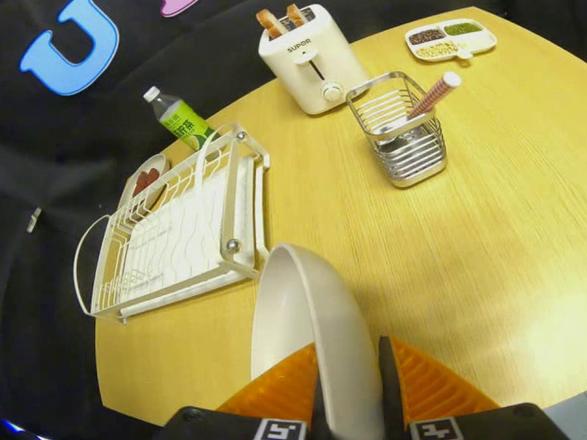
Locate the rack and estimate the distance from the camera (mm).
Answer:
(182,231), 505 mm

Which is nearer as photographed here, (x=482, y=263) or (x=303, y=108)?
(x=482, y=263)

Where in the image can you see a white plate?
(307, 319)

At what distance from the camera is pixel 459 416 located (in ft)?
0.191

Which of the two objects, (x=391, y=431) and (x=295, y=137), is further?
(x=295, y=137)

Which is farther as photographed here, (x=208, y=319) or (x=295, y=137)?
(x=295, y=137)

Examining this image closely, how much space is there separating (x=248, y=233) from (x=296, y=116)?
263 millimetres

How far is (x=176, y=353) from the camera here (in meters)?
0.401

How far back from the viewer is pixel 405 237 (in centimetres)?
28.4

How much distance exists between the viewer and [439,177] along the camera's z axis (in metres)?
0.293

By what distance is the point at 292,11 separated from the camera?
1.269 feet

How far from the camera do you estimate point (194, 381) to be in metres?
0.356

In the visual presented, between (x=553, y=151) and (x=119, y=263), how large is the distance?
80.8 centimetres

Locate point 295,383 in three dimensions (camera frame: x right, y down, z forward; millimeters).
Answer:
(-3, 69, 98)

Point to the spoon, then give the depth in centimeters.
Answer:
[436,95], 18.9 centimeters

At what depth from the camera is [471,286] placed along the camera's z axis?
221mm

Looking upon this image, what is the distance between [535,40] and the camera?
0.981 ft

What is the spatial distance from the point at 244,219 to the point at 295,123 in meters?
0.211

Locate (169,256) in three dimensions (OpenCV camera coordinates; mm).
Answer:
(-217, 70, 497)

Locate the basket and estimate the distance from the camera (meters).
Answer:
[401,133], 0.239 meters

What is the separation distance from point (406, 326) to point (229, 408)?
20.0 centimetres
